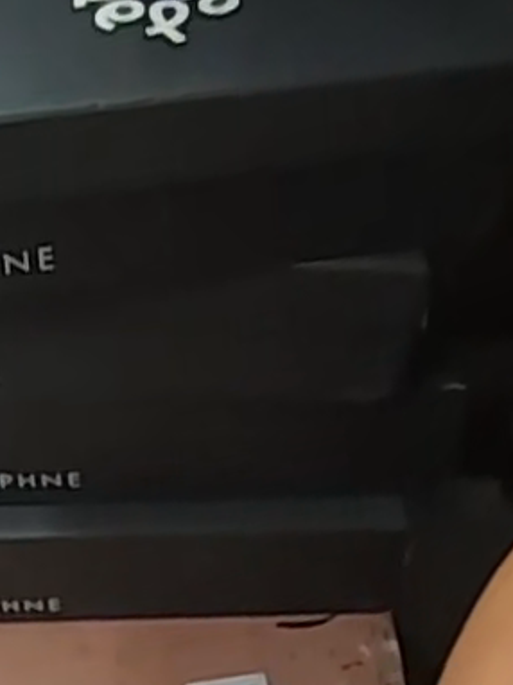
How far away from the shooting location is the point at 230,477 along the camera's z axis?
68.6 cm

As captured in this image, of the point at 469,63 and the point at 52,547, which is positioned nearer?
the point at 469,63

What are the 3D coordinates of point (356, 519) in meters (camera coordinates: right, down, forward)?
(0.058, 0.104, 0.706)

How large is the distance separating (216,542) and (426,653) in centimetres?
54.3

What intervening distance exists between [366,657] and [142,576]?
0.15 meters

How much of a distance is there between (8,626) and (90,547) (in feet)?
0.31

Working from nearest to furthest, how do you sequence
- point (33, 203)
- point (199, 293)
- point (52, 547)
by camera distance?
point (33, 203), point (199, 293), point (52, 547)

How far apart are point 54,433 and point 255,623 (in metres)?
0.20

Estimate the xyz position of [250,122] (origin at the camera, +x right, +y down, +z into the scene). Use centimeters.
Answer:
(-0.4, -8.7, 49.7)

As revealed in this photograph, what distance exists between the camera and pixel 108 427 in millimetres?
648

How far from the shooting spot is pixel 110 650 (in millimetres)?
728

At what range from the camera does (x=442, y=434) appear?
701 mm

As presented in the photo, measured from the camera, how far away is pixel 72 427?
2.115ft

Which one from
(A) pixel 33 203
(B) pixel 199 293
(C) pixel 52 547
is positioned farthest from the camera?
(C) pixel 52 547

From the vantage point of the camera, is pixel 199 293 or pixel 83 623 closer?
pixel 199 293

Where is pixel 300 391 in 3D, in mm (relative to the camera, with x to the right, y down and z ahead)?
(22, 26, 613)

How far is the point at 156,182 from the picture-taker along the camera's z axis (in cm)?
50.1

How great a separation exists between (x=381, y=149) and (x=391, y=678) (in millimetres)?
351

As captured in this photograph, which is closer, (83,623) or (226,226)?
(226,226)

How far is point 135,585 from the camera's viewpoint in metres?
0.72

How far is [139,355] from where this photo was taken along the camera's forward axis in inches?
23.96

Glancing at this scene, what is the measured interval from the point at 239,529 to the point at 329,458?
0.08 metres

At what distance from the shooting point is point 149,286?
55.4cm
